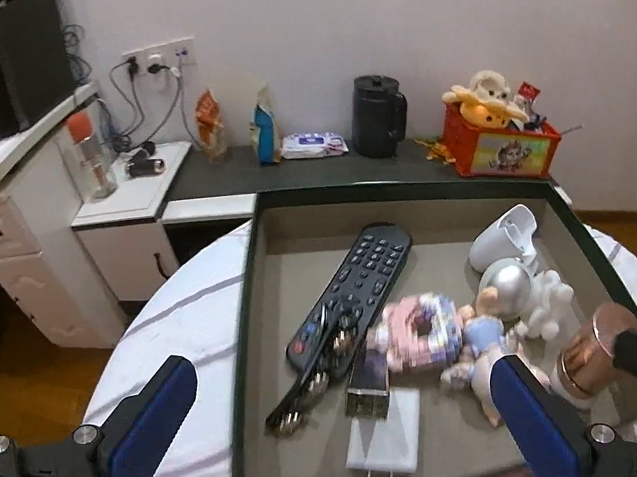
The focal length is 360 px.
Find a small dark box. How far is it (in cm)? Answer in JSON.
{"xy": [369, 382], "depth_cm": 19.1}
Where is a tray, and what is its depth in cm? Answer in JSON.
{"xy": [246, 338], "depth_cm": 20.7}
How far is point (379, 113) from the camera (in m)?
0.916
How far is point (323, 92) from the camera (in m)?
1.008
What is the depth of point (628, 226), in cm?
145.9
